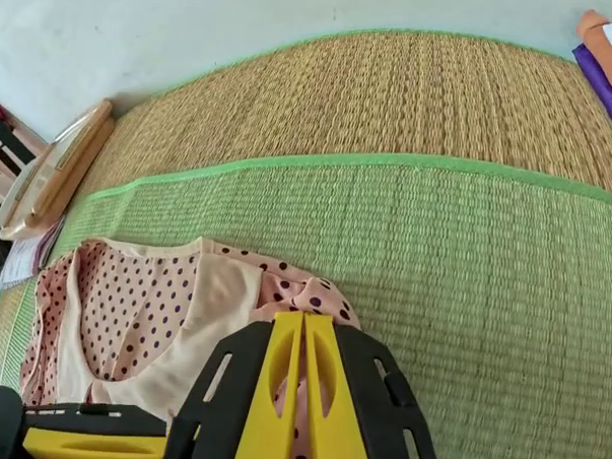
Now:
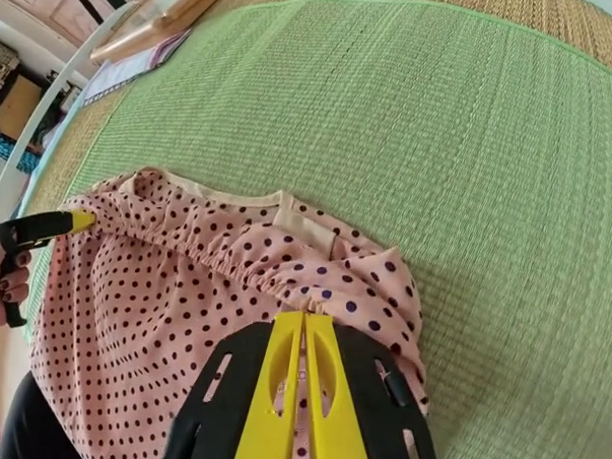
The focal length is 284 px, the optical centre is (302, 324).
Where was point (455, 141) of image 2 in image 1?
hidden
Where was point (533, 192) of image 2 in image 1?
out of view
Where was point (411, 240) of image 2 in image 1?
out of view
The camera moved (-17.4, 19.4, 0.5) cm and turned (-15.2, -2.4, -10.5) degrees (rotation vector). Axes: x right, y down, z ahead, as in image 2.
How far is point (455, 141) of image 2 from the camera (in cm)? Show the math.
Match in image 1: hidden, so can't triangulate
Depth by eye ≈ 20.0 cm
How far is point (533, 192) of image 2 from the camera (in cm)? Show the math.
Match in image 1: out of view, so can't triangulate
Depth by eye ≈ 17.4 cm
